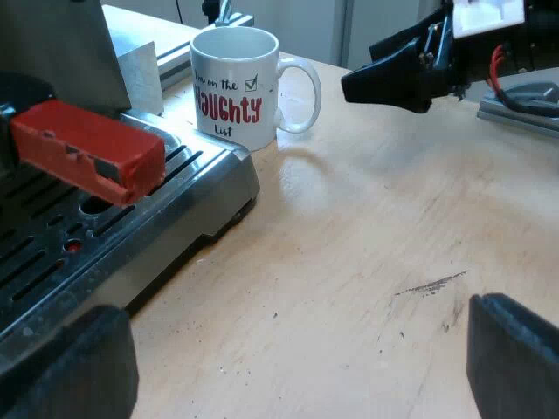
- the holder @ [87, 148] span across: 2.4 centimetres
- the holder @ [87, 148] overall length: 5.0 centimetres
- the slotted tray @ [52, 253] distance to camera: 32.2 centimetres
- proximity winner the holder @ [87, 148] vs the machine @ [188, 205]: the holder
